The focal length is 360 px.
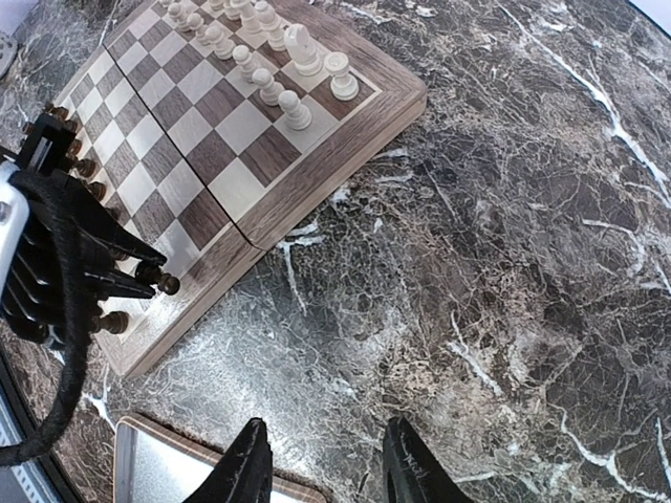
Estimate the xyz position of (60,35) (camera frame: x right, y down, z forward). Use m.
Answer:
(-0.374, -0.306, 0.345)

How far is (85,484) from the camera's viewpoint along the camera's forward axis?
0.245m

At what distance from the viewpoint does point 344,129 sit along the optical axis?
8.00 inches

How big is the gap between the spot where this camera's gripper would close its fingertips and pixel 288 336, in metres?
0.130

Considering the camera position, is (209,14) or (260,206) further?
(209,14)

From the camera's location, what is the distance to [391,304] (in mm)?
210

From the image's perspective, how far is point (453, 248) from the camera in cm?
20.6

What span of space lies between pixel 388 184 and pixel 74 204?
17.6 cm

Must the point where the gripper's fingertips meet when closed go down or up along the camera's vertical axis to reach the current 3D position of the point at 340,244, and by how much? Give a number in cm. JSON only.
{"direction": "up", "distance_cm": 5.7}

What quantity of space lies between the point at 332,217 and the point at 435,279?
74 millimetres

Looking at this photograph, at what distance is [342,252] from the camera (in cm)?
22.1

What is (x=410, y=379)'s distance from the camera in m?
0.202

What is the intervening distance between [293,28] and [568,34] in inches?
8.51

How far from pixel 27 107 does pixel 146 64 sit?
25.9 cm

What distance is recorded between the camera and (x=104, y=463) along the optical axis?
24.2 centimetres

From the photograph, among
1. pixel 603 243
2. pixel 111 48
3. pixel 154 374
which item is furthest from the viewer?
pixel 111 48

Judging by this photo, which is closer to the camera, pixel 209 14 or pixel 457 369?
pixel 457 369

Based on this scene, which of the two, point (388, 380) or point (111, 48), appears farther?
point (111, 48)

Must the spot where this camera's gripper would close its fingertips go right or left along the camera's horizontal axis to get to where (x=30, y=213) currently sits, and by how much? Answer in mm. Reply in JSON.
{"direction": "left", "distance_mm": 80}

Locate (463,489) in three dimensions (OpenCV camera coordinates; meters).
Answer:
(0.088, 0.151, 0.183)

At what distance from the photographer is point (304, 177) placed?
204 millimetres

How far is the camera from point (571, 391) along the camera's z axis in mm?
177

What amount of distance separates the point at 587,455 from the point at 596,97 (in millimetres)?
248

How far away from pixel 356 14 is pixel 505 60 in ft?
0.394

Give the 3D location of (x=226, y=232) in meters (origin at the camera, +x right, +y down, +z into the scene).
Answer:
(-0.059, -0.012, 0.210)

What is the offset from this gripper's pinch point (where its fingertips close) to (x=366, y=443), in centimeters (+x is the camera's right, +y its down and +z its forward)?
(2.5, 6.7, 10.8)

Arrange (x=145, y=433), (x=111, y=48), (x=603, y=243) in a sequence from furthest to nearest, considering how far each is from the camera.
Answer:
(x=111, y=48)
(x=145, y=433)
(x=603, y=243)
